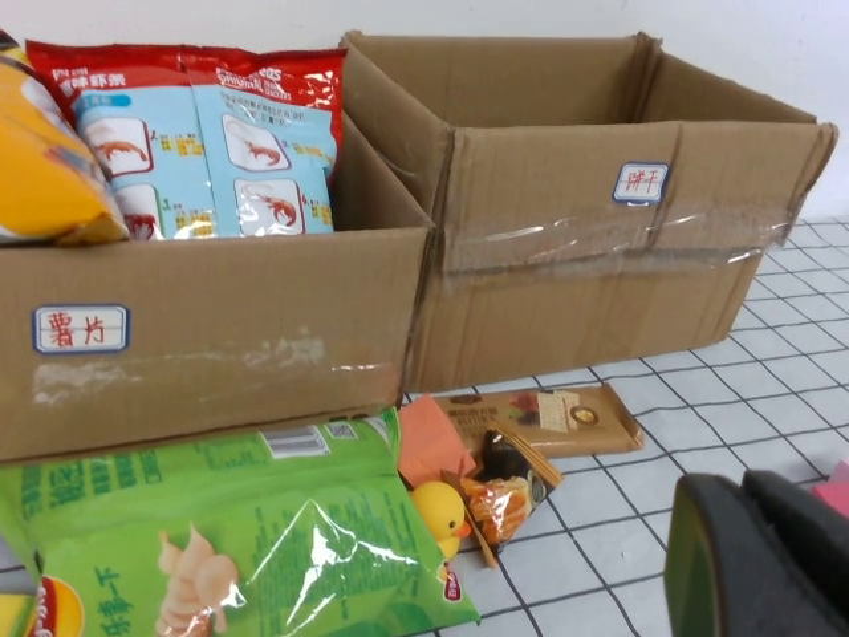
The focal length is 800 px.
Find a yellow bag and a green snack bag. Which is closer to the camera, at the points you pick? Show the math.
Yellow bag: pixel (55, 186), depth ≈ 30.9 cm
Green snack bag: pixel (281, 534), depth ≈ 34.3 cm
Depths: 30.9 < 34.3
Closer: yellow bag
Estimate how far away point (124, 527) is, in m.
0.328
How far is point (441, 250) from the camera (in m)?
0.453
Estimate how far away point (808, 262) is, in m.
0.796
